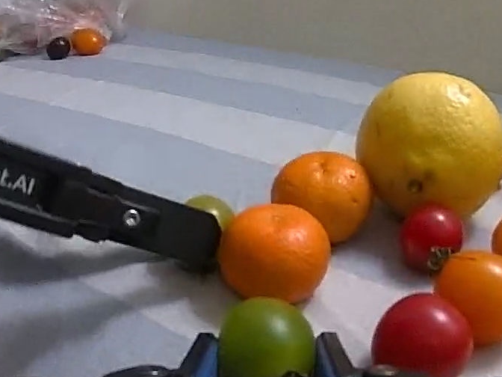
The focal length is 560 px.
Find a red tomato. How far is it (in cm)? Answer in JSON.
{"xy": [424, 333], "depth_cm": 14.5}
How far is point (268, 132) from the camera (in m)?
0.33
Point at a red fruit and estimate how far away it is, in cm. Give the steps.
Pixel: (432, 232)
Opposite edges: (405, 261), (454, 211)
Apparent size = sqrt((454 - 405)**2 + (261 - 211)**2) = 70 px
Physical size ~ 2.6 cm
Distance = focal length * physical size / apparent size = 560 * 2.6 / 70 = 20.8 cm
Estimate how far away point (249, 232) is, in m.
0.18
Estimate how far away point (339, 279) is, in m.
0.20
